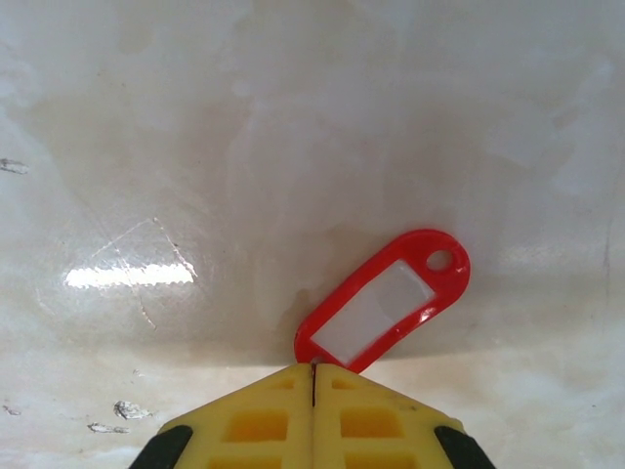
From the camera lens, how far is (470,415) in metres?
0.112

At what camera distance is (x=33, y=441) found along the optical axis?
10.8 centimetres

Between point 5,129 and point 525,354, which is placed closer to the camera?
point 5,129

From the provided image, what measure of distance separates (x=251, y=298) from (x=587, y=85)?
84 mm

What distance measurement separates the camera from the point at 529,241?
0.089m

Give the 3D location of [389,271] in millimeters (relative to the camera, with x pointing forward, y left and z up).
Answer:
(90, -18, -8)

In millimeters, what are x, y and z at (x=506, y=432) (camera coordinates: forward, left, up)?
(115, -59, -59)

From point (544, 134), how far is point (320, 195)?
0.048 m

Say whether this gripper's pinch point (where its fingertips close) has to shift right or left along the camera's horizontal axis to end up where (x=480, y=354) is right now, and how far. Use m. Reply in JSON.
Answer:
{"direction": "right", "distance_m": 0.045}

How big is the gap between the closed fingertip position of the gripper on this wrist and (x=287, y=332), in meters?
0.014

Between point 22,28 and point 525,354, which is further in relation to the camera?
point 525,354

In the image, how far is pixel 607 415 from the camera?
11.4cm

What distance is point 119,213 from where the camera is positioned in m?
0.082

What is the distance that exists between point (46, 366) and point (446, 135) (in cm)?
11.2

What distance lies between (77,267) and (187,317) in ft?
0.089

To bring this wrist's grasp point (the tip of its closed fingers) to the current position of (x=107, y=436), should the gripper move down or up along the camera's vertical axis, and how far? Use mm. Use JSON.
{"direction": "down", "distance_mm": 21}

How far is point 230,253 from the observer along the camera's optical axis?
0.287 ft

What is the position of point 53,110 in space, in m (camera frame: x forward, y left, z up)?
(0.073, 0.050, 0.025)

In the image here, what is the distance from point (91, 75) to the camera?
7.1 cm

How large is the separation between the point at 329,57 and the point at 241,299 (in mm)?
57

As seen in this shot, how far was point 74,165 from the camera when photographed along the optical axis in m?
0.078

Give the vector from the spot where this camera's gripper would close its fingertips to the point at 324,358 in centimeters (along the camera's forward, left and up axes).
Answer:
(0.5, -0.2, 0.5)

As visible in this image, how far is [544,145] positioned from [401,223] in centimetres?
3.4

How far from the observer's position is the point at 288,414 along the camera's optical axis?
0.069 metres

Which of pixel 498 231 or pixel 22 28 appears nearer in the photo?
pixel 22 28
